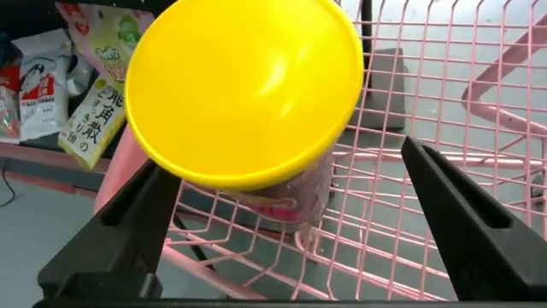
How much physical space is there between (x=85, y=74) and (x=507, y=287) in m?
0.70

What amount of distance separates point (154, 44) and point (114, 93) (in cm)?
49.3

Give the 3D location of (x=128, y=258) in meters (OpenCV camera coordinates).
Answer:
(-0.037, 0.027, 0.073)

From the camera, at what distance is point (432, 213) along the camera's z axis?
0.10 meters

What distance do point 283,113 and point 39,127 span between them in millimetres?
667

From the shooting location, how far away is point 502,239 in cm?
7.2

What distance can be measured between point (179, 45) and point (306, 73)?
0.04 metres

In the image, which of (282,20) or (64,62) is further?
(64,62)

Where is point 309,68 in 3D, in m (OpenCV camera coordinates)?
(0.011, -0.024, 0.080)

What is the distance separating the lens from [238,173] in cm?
7.4

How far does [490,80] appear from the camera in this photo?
40.8 centimetres

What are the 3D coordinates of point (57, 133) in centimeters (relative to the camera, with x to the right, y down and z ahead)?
(-41.3, -4.1, 54.9)

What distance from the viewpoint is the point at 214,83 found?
83mm

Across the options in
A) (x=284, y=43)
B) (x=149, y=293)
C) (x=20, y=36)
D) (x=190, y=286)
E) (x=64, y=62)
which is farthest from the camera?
(x=190, y=286)

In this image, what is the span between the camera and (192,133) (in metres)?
0.08

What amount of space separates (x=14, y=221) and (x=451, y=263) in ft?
4.98

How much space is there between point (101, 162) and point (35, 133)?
0.20 metres

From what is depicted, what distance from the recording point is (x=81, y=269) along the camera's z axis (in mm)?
64

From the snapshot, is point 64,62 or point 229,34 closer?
point 229,34

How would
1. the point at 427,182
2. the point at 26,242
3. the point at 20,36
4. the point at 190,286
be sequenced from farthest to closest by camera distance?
the point at 26,242
the point at 190,286
the point at 20,36
the point at 427,182

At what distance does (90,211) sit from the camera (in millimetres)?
1040

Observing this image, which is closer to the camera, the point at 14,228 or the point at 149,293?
the point at 149,293

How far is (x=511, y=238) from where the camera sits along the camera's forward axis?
0.238 feet
